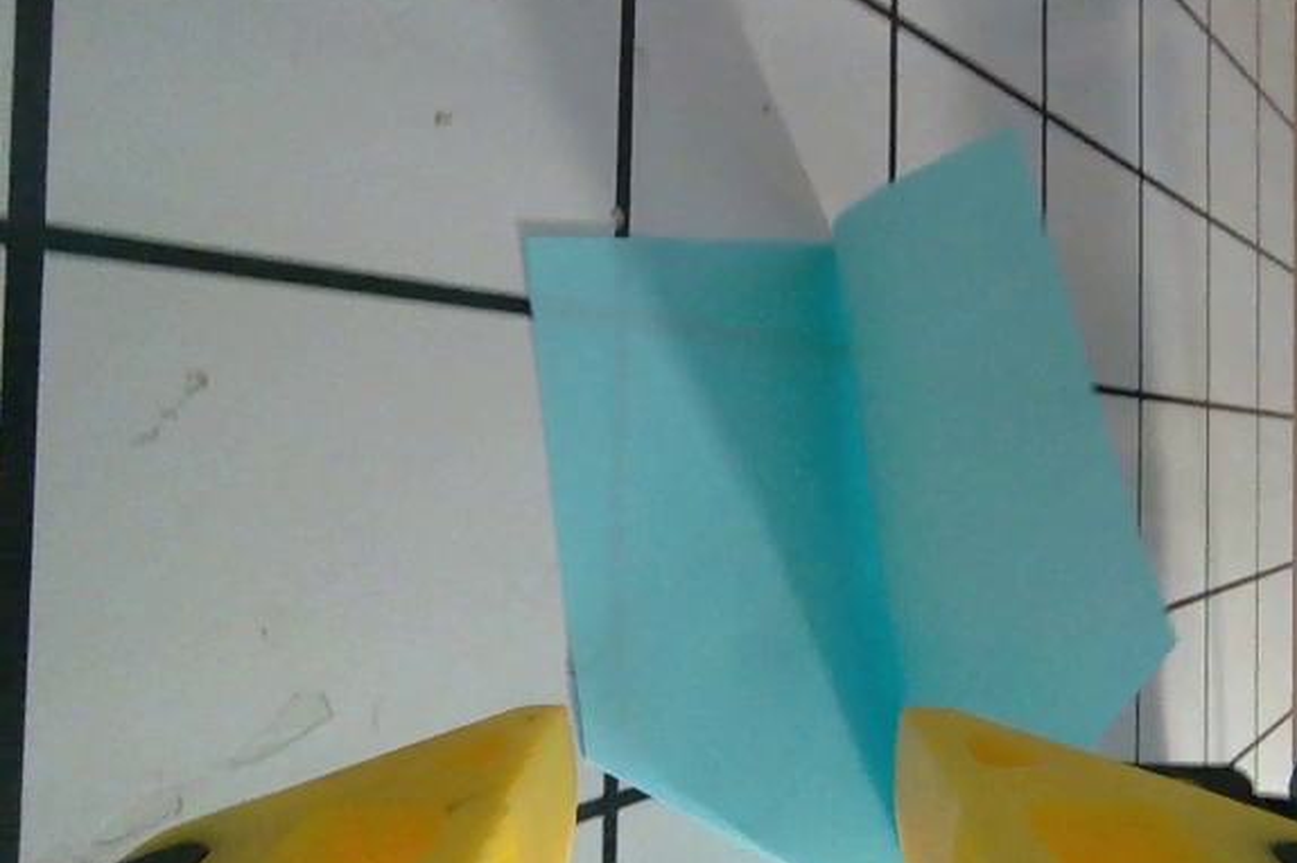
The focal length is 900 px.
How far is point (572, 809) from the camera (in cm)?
9.3
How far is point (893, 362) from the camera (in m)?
0.23
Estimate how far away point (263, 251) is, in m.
0.14
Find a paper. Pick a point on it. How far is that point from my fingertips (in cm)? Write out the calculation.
Where the fingertips would meet: pixel (732, 748), depth: about 9.4 cm
Paper: pixel (841, 498), depth: about 23.9 cm
Forward = object depth - fingertip depth = 23.9 - 9.4 = 14.5 cm
Right of the fingertips: about 3.1 cm
Down from the fingertips: about -1.4 cm
Distance = sqrt(forward^2 + right^2 + down^2) = sqrt(14.5^2 + 3.1^2 + (-1.4)^2) = 14.9 cm
